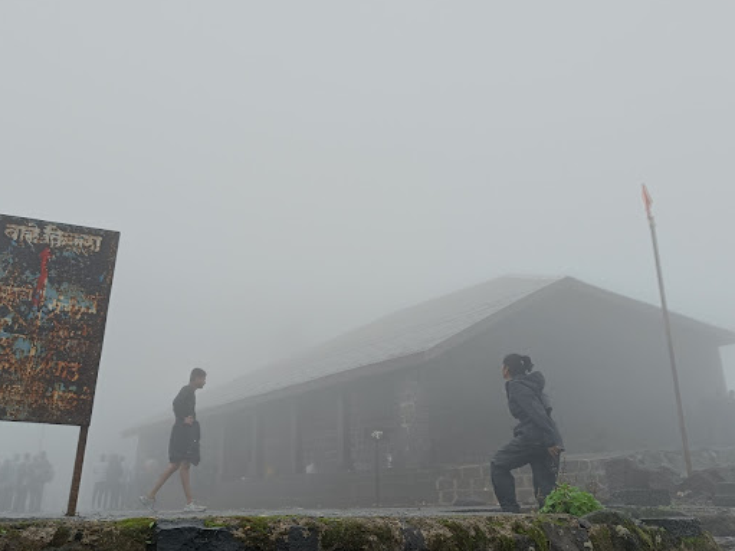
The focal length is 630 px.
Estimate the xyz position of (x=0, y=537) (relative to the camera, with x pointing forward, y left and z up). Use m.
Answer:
(1.84, 1.10, -0.79)

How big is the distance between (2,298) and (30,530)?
1.74m

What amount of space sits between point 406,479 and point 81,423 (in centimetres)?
948

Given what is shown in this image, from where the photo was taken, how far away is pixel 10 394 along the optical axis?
3.18 m

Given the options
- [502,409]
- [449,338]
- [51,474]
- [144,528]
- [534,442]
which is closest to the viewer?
[144,528]

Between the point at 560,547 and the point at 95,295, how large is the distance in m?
2.68

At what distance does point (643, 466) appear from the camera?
929cm

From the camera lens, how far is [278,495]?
16.4m

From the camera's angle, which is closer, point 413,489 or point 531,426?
point 531,426

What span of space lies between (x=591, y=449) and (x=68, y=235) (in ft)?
44.8

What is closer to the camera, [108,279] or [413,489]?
[108,279]

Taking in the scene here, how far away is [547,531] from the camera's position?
114 inches

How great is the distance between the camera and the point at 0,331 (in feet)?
10.6

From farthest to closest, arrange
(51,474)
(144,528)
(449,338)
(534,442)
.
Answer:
(51,474) → (449,338) → (534,442) → (144,528)

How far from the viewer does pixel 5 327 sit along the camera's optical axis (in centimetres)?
324

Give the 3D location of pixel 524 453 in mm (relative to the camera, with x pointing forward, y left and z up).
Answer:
(5833, -1424, -1629)

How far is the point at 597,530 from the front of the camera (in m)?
3.13

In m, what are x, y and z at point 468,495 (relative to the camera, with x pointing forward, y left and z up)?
(10.49, -1.65, -3.63)

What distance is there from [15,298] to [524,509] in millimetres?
4170

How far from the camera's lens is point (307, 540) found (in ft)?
7.27

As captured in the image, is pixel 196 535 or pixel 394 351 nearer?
pixel 196 535

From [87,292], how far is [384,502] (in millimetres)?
10220

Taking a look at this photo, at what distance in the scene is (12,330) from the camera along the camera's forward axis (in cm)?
325
